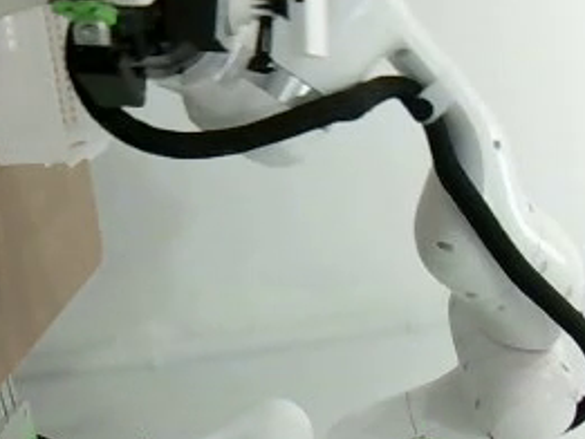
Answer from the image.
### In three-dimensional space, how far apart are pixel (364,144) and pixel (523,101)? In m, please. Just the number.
0.35

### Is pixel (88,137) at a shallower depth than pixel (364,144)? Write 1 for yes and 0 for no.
1

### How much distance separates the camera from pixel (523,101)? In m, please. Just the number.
1.64

